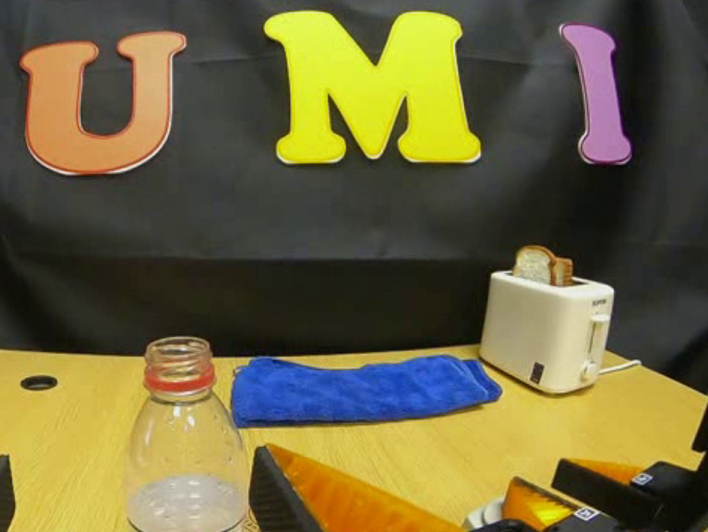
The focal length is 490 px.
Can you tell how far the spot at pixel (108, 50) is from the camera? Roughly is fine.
0.63 metres
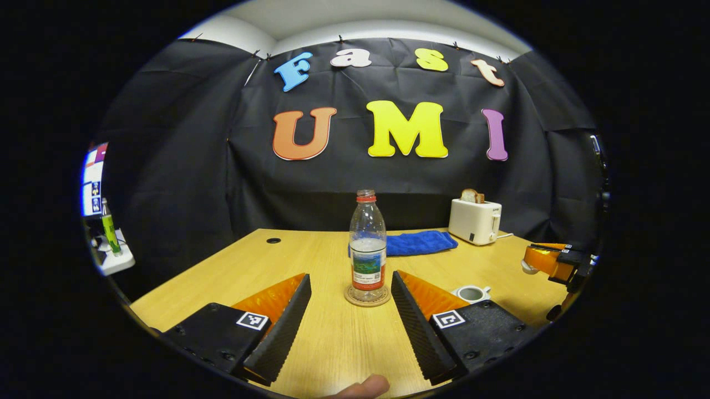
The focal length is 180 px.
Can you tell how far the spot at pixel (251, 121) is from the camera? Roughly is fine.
0.65 metres
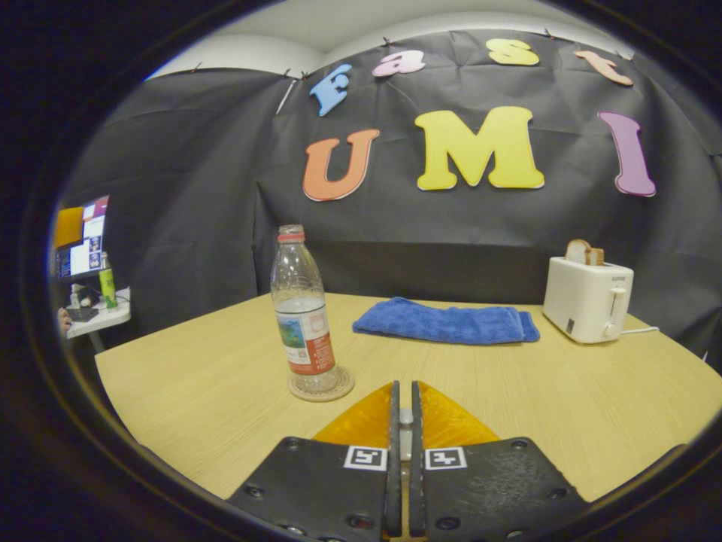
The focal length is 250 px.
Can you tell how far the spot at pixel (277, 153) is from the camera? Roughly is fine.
0.96 metres
